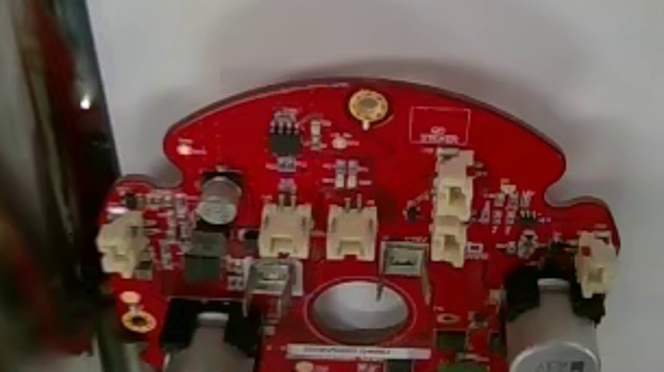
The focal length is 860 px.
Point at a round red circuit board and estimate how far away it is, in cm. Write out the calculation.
Location: (436, 207)
Edges: (105, 211), (509, 273)
Apparent size = sqrt((509 - 105)^2 + (273 - 211)^2) = 409 px
Actual size ≈ 7.1 cm
Depth = focal length * actual size / apparent size = 860 * 7.1 / 409 = 14.9 cm
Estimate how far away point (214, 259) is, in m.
0.150
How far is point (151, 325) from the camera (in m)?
0.159
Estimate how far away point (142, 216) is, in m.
0.145
